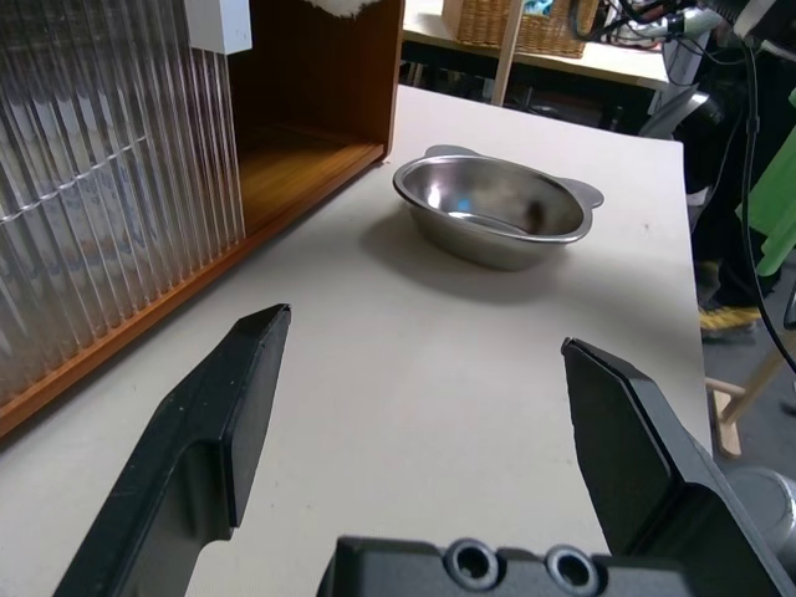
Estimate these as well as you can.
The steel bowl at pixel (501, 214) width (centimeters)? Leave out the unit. 13.4
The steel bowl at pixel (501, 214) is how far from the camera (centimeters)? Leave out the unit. 41.4
